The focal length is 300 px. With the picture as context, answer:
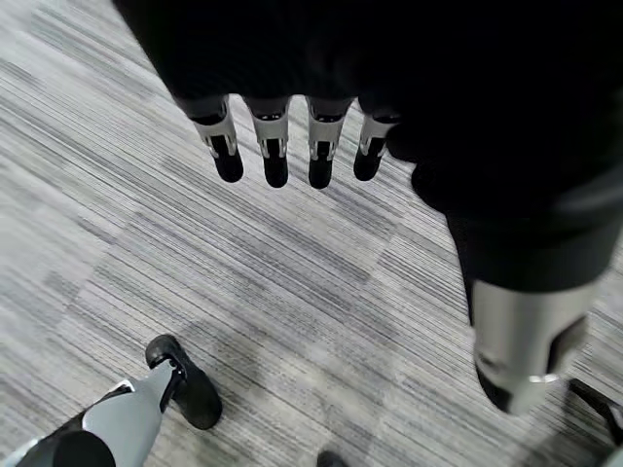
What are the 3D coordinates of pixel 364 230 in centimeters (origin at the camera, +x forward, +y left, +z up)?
(62.8, -9.7, 4.3)

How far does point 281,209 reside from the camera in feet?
2.047

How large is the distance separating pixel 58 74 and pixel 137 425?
0.728 metres

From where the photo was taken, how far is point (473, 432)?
1.898ft

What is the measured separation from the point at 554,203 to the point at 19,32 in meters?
1.031

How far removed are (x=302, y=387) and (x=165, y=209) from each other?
43.8 cm

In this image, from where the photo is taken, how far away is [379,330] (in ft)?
1.964

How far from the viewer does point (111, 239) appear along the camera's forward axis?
23.48 inches

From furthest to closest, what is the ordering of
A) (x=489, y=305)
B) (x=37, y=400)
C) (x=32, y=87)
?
(x=32, y=87) > (x=37, y=400) > (x=489, y=305)

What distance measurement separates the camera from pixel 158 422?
1.298ft

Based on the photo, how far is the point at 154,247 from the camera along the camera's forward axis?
23.56 inches

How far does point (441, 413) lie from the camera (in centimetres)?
58.1

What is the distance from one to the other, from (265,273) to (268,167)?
1.404 ft

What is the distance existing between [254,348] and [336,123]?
0.522 meters

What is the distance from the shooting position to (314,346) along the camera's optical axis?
58.6cm

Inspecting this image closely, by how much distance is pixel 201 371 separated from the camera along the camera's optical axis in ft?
1.841

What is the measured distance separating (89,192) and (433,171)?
2.400ft

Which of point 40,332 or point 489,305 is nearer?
point 489,305

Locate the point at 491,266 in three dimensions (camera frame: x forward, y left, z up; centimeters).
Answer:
(6.8, -3.9, -0.3)

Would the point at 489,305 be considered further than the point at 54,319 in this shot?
No

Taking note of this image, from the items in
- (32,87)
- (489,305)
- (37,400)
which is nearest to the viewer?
(489,305)

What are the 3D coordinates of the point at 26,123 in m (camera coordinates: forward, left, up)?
(0.624, 0.597, 0.263)
